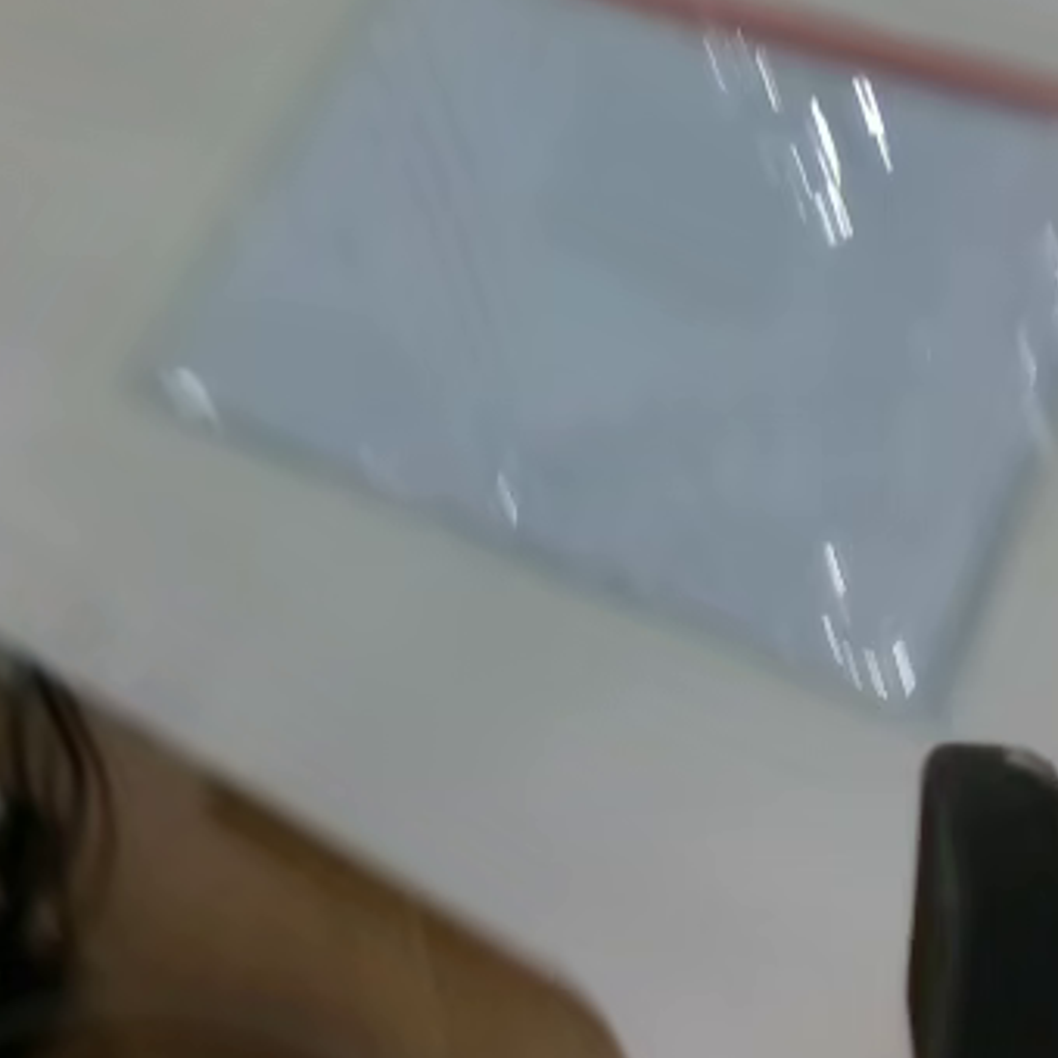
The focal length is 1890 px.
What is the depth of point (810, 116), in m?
0.686
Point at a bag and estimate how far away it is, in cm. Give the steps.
Location: (679, 312)
Edge pixels: (302, 107), (1054, 421)
Span in pixels = √((1054 - 302)² + (421 - 107)²) = 815 px
Real span ≈ 30.3 cm
Distance = focal length × real span / span in pixels = 1890 × 30.3 / 815 = 70.3 cm
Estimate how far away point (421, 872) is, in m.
0.605
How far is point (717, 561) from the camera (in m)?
0.627
